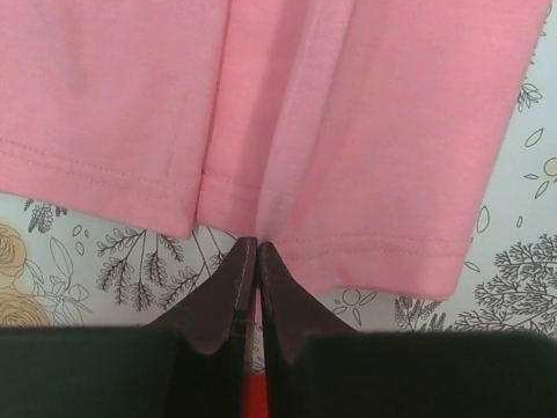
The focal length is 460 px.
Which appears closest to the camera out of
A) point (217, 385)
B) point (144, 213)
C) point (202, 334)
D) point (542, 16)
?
point (217, 385)

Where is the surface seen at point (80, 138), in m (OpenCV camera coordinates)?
(-0.079, -0.028, 0.177)

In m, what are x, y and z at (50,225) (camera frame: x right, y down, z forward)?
(-0.103, 0.007, 0.200)

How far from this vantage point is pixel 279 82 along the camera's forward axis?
0.550 feet

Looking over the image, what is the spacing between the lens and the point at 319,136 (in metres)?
0.167

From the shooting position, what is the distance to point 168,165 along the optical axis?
0.175 metres

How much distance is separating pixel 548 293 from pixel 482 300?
2.6 centimetres

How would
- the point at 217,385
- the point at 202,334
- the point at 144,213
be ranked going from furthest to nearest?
the point at 144,213, the point at 202,334, the point at 217,385

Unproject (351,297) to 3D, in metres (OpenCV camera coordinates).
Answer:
(0.032, 0.038, 0.200)

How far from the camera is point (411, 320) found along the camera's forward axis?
20.2 centimetres

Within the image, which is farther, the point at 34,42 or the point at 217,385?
the point at 34,42

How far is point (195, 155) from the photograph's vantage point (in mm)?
173

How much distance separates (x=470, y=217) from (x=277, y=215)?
7.5 cm

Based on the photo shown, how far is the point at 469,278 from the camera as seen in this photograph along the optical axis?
193 mm

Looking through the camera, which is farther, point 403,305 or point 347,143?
point 403,305

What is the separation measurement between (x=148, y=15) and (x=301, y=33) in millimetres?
55

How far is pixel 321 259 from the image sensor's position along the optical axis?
18.3cm

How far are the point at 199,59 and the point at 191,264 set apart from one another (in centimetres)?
8.8

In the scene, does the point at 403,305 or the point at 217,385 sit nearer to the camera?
the point at 217,385

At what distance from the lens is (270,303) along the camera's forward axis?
93 mm

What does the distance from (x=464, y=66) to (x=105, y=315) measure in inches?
7.33

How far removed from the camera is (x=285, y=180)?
0.159 metres

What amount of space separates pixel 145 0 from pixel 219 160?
0.064 m
